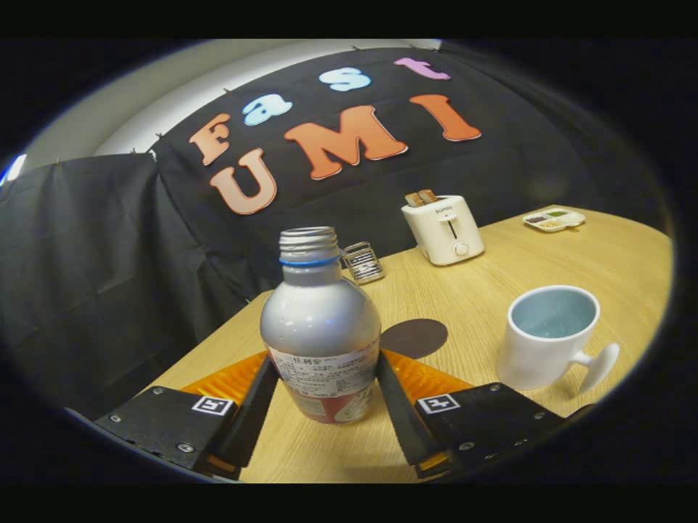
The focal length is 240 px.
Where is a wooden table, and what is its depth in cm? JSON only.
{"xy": [473, 291], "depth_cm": 29.5}
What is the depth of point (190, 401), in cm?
6.9
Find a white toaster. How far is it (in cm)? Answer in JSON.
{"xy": [443, 229], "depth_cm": 40.7}
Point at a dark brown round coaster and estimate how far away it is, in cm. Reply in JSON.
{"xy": [413, 338], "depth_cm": 26.5}
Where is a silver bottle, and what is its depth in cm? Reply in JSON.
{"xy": [321, 327], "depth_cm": 10.0}
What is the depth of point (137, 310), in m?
0.74
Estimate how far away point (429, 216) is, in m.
0.41
